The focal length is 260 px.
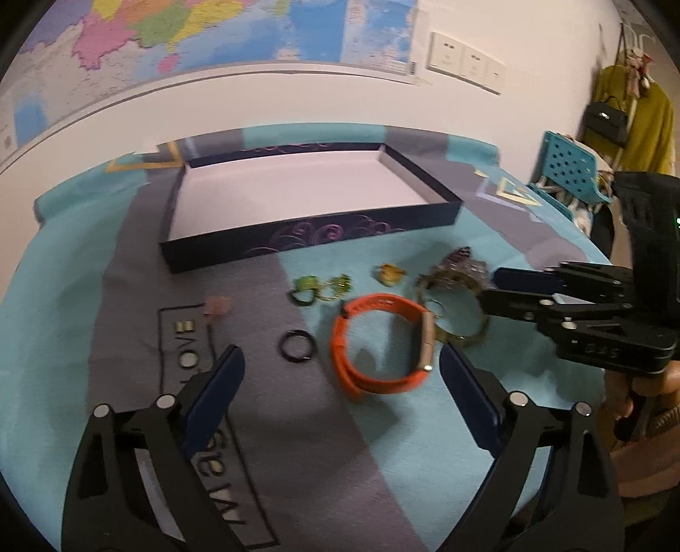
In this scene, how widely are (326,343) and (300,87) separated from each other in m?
0.396

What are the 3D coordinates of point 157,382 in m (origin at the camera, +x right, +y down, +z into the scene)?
(-0.111, 0.065, 0.119)

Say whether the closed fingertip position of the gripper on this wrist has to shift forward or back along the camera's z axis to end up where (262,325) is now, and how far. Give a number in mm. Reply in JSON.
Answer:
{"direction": "forward", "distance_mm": 31}

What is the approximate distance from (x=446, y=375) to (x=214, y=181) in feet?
1.070

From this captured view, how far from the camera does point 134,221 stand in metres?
0.222

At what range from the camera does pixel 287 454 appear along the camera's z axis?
107mm

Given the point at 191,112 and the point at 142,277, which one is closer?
the point at 142,277

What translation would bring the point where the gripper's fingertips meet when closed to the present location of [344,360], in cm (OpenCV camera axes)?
(0.2, 1.2, 0.8)

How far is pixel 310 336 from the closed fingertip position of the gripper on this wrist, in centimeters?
3.6

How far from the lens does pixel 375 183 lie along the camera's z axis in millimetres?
328

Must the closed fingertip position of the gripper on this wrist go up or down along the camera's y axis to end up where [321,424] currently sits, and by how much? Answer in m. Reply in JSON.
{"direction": "down", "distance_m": 0.044}

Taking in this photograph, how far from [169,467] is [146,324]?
145mm

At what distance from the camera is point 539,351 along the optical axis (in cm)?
16.2

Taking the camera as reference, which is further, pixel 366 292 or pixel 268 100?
pixel 268 100

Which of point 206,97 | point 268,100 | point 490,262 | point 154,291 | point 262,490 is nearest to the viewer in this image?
point 262,490

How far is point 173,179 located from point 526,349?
1.474ft

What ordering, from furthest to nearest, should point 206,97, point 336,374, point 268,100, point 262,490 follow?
point 268,100, point 206,97, point 336,374, point 262,490

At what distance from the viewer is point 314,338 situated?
6.31 inches

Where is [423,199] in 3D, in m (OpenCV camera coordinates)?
(0.105, -0.096, 0.314)

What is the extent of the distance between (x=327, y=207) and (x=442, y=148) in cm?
39.1

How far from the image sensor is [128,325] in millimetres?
139

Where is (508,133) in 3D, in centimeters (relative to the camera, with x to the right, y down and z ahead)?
(47.6, -40.5, 55.5)

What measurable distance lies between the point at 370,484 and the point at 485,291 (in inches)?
5.38

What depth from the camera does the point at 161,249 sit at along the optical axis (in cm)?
16.3

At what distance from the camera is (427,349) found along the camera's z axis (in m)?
0.136

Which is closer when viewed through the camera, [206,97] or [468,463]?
[468,463]

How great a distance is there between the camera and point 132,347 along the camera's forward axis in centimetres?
13.0
